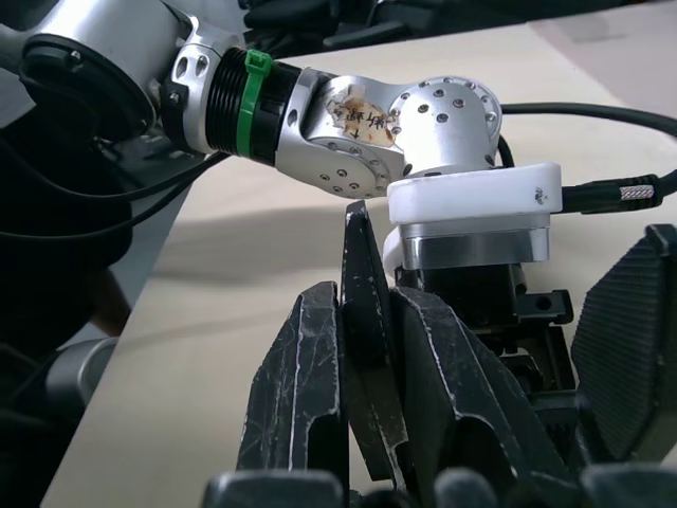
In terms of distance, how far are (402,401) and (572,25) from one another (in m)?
0.615

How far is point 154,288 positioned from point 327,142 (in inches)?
5.89

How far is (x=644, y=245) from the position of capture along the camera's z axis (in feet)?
0.225

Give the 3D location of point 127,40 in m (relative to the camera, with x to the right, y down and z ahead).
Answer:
(-0.102, -0.100, 0.197)

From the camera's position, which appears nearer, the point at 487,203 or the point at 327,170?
the point at 487,203

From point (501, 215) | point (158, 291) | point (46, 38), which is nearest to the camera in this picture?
point (501, 215)

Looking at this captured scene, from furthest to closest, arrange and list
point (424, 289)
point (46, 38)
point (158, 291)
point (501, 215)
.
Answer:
point (158, 291), point (46, 38), point (424, 289), point (501, 215)

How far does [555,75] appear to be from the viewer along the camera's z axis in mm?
423

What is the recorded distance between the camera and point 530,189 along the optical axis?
113 mm

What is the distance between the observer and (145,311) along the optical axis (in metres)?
0.253

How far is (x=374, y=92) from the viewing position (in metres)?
0.211

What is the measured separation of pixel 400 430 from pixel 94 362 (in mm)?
356

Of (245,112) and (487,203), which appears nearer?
(487,203)

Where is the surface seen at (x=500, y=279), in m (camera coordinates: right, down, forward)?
(0.054, 0.010, 0.140)

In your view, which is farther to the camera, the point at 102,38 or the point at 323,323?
the point at 102,38

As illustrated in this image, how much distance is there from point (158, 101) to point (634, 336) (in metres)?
0.222

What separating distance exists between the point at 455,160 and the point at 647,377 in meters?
0.131

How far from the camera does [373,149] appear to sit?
21.0cm

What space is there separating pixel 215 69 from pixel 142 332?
15.1cm

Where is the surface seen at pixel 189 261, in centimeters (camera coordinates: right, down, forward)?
(-10.3, 0.8, 28.4)

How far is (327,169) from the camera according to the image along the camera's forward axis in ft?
0.738

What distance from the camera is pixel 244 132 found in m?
0.218

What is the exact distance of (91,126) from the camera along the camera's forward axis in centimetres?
21.6
